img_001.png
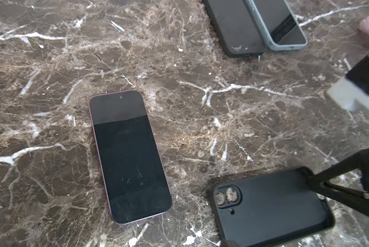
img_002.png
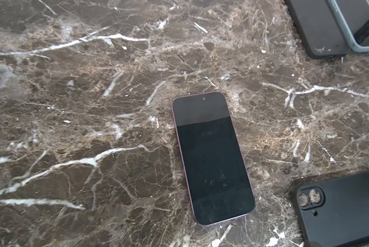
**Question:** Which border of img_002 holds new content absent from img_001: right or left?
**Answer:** Left

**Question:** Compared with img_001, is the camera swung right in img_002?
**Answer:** No

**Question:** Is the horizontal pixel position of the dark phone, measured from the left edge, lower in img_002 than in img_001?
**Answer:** No

